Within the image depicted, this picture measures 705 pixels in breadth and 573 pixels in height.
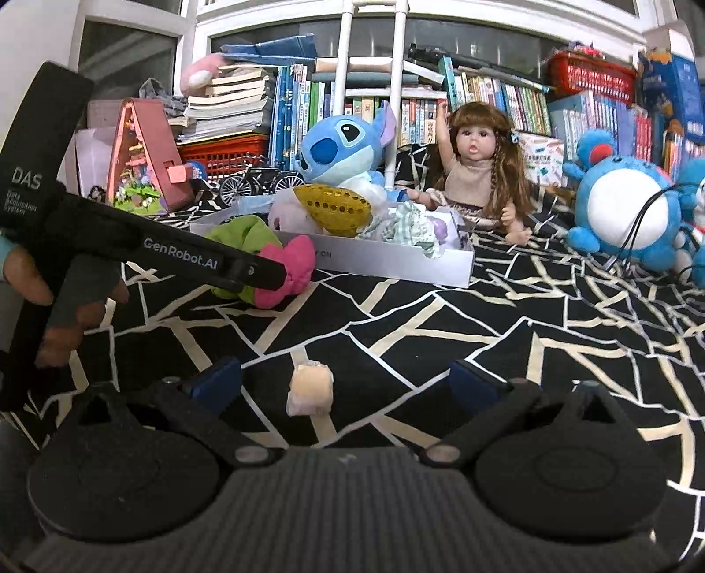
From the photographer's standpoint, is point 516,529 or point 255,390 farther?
point 255,390

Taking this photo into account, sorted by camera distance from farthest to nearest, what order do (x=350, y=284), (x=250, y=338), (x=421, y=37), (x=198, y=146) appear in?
(x=421, y=37)
(x=198, y=146)
(x=350, y=284)
(x=250, y=338)

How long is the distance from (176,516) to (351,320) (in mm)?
191

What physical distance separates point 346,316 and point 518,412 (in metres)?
0.168

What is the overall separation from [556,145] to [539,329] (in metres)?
0.490

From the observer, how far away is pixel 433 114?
22.41 inches

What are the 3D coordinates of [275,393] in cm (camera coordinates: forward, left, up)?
(15.6, 3.6, -5.7)

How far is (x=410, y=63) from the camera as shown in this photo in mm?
533

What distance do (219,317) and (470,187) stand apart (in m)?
0.436

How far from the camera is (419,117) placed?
581 mm

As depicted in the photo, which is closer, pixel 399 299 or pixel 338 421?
pixel 338 421

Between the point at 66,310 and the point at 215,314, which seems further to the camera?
the point at 215,314

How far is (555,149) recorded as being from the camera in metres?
0.510

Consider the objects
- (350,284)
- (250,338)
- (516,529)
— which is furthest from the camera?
(350,284)

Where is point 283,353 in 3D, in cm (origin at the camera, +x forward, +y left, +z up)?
(18.8, 3.8, -4.3)

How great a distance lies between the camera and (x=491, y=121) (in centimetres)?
43.5

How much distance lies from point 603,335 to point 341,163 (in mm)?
426

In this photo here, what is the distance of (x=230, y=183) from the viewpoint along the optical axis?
58.5 cm

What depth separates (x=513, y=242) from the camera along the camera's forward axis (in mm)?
446

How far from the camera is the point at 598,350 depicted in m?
0.189

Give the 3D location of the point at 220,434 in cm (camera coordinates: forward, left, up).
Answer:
(6.1, 2.7, -3.3)

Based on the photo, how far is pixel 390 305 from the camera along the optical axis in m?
0.249

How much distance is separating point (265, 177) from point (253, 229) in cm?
38.8
